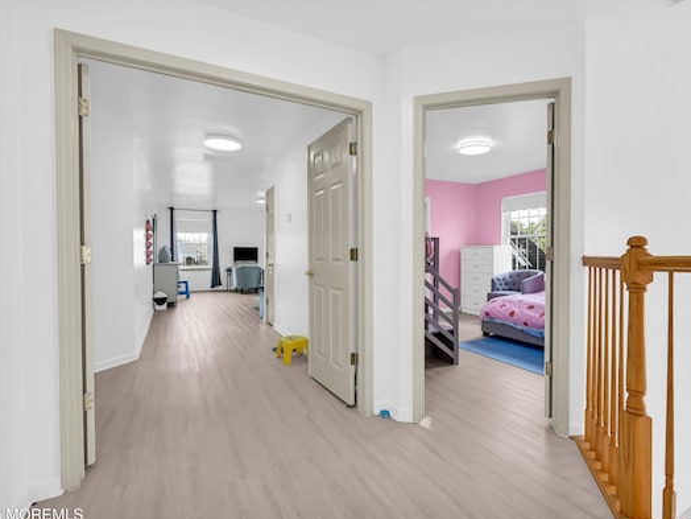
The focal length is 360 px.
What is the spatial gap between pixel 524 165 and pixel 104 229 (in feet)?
19.5

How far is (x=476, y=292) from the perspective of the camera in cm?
682

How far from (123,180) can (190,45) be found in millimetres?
2457

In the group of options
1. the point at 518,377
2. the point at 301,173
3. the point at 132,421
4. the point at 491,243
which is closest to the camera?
the point at 132,421

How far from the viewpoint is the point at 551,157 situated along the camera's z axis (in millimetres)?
2247

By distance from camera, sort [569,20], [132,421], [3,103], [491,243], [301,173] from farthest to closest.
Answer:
[491,243] → [301,173] → [132,421] → [569,20] → [3,103]

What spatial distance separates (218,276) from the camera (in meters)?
11.4

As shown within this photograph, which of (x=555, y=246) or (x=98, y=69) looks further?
(x=98, y=69)

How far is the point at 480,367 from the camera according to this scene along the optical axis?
3662 mm

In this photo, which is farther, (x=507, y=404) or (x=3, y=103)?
(x=507, y=404)

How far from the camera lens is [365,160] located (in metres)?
2.53

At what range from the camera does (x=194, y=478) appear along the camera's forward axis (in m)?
1.90

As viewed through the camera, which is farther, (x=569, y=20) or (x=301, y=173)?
(x=301, y=173)

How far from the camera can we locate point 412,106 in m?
2.44

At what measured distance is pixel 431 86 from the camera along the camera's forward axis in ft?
7.86

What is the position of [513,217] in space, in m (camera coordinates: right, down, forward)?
(3.31, -0.83, 6.82)

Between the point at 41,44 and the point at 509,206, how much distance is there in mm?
6774

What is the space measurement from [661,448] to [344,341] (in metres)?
2.52

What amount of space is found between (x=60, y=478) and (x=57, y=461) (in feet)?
0.27

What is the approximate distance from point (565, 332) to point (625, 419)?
0.80m

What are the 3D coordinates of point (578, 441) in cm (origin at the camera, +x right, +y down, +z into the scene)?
(139, 109, 205)

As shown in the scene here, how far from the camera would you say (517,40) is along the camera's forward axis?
220 cm

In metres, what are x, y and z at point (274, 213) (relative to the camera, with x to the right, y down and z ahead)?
(-1.07, -0.72, 5.72)
